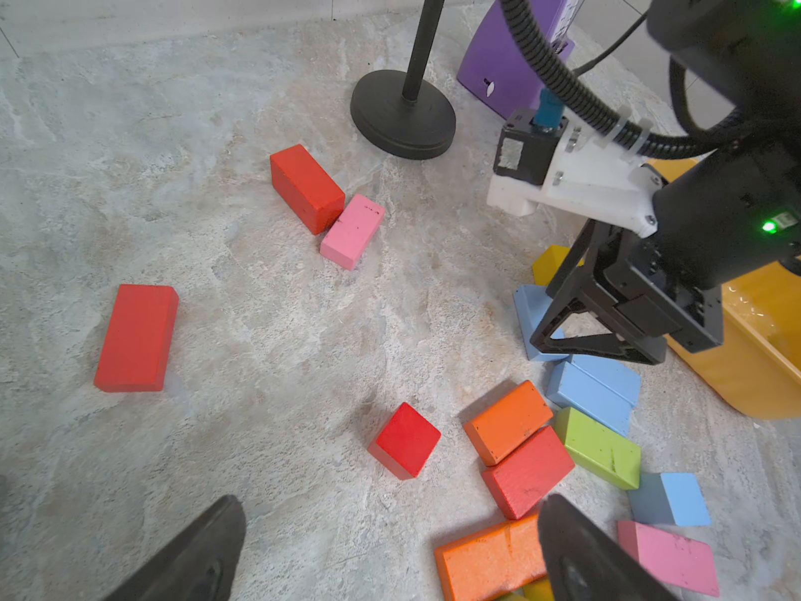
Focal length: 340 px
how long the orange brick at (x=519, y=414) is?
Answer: 59 mm
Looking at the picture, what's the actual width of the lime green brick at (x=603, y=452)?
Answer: 32 mm
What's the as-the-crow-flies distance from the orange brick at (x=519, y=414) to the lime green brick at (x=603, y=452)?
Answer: 64 mm
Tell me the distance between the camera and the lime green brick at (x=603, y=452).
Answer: 230 mm
